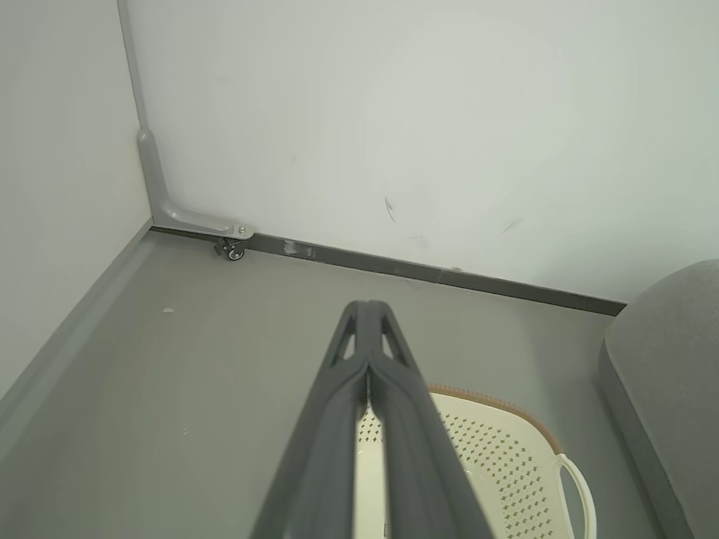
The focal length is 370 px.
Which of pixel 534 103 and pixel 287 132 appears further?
pixel 287 132

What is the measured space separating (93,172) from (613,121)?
2.996 feet

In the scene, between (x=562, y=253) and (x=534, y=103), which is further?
(x=562, y=253)

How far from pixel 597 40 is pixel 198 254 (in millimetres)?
877

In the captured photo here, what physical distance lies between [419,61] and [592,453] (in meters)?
0.770

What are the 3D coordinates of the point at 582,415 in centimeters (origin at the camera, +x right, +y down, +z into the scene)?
(44.7, 29.2, 69.0)

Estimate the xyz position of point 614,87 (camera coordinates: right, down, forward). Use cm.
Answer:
(44.1, -31.6, 60.8)

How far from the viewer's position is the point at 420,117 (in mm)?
687

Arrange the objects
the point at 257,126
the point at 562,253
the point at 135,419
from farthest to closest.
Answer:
the point at 562,253, the point at 257,126, the point at 135,419

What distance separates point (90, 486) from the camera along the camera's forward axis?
48.5cm

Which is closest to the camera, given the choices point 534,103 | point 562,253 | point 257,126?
point 534,103

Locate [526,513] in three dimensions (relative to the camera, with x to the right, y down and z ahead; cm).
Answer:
(22.4, 32.8, 45.7)

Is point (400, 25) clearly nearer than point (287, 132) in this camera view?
Yes

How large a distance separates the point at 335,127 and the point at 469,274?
0.469 metres

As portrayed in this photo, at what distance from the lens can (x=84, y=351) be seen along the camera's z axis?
2.082 ft

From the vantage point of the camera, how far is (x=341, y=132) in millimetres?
723

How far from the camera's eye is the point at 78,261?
607mm

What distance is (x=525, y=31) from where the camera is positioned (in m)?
0.581

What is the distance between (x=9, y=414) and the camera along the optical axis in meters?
0.518

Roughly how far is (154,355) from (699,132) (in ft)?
3.506

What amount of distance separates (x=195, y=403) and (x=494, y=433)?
0.474m

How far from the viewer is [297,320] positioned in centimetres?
76.2

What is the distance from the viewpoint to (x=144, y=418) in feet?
1.854
